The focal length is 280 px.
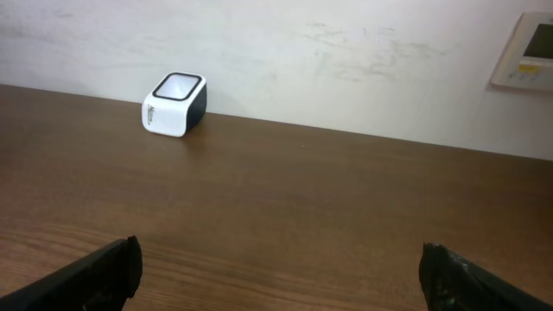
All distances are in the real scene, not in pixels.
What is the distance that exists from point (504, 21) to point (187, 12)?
0.570 m

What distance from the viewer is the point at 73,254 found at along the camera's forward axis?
284 millimetres

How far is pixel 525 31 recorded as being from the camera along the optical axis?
0.472 metres

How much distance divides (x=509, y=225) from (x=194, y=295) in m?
0.423

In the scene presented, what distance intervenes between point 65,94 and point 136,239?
0.551 metres

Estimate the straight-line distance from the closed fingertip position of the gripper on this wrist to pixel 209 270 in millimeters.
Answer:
214

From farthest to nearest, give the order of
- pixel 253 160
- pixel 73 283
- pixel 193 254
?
pixel 253 160 → pixel 193 254 → pixel 73 283

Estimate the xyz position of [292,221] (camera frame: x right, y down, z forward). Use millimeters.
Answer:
(23, 85, 356)

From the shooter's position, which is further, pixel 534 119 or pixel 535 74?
pixel 534 119

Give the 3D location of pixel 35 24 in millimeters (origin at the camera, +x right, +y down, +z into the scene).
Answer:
(-515, -281, 602)

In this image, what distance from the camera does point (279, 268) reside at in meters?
0.292

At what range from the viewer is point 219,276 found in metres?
0.278

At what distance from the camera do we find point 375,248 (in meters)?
0.327

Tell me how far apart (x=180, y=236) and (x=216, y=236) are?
4.1 centimetres

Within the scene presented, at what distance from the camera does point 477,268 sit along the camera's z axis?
0.074 meters

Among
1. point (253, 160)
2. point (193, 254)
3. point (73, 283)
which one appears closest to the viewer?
point (73, 283)

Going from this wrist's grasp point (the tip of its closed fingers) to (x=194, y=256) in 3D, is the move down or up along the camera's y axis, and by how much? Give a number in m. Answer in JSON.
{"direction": "down", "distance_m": 0.073}

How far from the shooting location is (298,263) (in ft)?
0.980

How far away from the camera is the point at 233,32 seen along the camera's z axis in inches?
21.70

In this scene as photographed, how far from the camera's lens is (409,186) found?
0.452 metres

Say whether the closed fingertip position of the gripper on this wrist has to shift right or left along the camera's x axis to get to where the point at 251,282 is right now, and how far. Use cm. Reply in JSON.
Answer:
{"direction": "left", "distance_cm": 2.2}

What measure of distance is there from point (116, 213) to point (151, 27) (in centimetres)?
40.9

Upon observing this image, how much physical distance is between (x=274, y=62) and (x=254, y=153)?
0.655 ft

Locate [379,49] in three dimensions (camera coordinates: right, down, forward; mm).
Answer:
(200, -198, 527)

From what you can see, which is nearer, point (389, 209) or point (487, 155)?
point (389, 209)

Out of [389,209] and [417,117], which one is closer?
[389,209]

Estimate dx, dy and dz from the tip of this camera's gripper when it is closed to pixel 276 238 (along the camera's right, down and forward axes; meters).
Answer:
(0.003, 0.063, 0.233)
